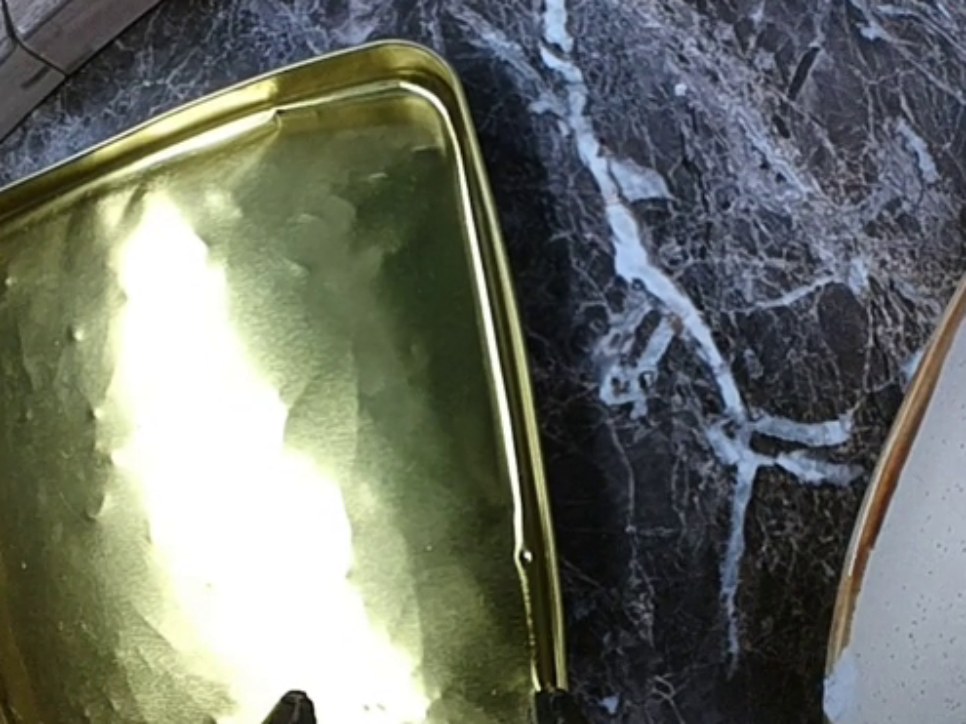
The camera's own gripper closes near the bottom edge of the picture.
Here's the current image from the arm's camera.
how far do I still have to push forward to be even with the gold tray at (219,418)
6.5 centimetres
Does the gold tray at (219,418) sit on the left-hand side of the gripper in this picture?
Yes
